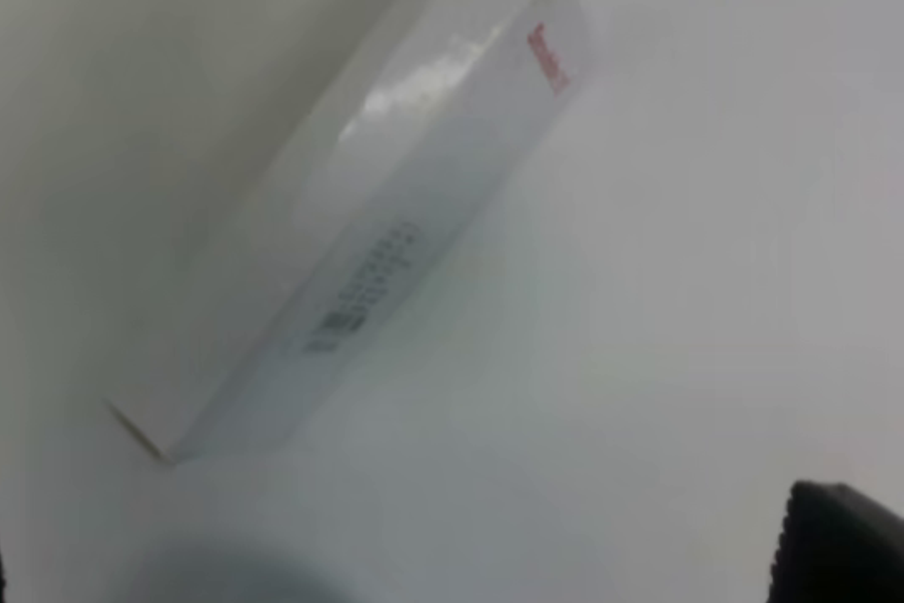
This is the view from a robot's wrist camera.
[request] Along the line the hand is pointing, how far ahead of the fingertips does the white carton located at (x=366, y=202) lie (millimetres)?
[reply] Roughly 120 mm
